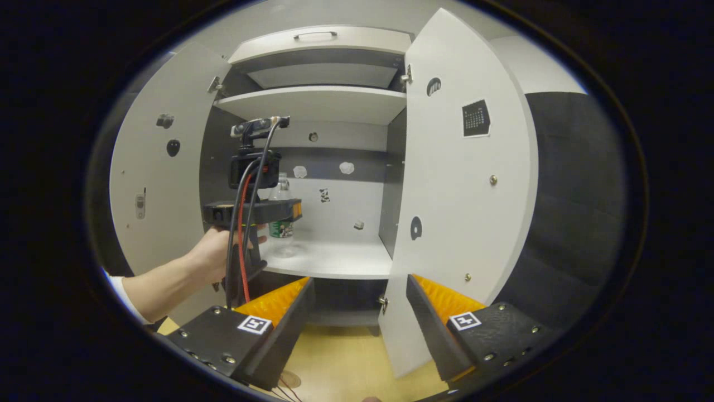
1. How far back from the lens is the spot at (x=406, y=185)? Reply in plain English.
In camera coordinates, the spot at (x=406, y=185) has a depth of 31.8 cm.
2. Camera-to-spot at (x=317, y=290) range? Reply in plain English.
Relative to the camera, the spot at (x=317, y=290) sits at a depth of 54.2 cm.
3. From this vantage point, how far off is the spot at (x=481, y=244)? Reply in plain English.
The z-distance from the camera to the spot at (x=481, y=244) is 12.4 cm.
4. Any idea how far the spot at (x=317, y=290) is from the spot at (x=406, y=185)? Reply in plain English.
Measured in 3D, the distance from the spot at (x=317, y=290) to the spot at (x=406, y=185) is 49.0 cm.
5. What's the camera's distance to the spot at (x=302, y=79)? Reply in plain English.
The estimated depth of the spot at (x=302, y=79) from the camera is 44.8 cm.
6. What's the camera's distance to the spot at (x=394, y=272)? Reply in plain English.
Measured from the camera, the spot at (x=394, y=272) is 34.3 cm away.
